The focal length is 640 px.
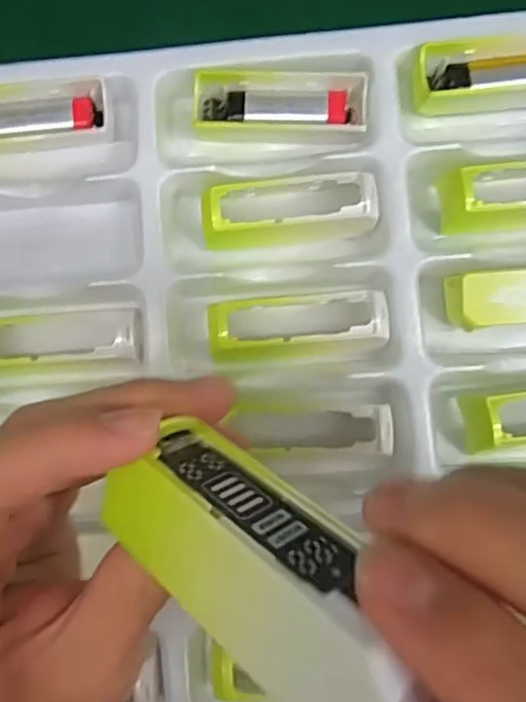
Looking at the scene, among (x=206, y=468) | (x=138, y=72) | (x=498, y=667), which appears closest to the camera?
(x=498, y=667)

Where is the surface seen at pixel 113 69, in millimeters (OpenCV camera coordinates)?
(-71, -133, 290)

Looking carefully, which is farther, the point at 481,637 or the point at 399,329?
the point at 399,329

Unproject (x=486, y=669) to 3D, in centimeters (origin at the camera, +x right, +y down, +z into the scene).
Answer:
(3.1, 4.4, 9.5)

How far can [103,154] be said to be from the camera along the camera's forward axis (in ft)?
1.014

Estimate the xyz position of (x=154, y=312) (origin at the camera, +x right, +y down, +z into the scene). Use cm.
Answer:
(-5.0, -1.8, 29.0)

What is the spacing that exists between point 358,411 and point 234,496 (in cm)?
15.3

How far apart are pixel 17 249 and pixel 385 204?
0.586 ft

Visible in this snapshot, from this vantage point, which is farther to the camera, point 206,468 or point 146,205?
point 146,205

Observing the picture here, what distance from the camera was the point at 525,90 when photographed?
298 mm

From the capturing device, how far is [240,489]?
0.141 m

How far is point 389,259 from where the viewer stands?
0.293 meters

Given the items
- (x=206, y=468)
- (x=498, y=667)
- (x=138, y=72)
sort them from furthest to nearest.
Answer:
1. (x=138, y=72)
2. (x=206, y=468)
3. (x=498, y=667)

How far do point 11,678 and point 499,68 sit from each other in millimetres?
304

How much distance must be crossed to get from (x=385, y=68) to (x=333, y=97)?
0.027 metres

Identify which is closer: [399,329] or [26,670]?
[26,670]

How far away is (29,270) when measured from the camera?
312 millimetres

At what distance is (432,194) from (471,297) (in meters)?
0.059

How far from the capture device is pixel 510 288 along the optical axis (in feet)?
0.943

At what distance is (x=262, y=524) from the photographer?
0.431 feet

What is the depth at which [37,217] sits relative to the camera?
30.5 centimetres

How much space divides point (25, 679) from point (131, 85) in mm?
247

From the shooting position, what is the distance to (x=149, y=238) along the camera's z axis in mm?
292
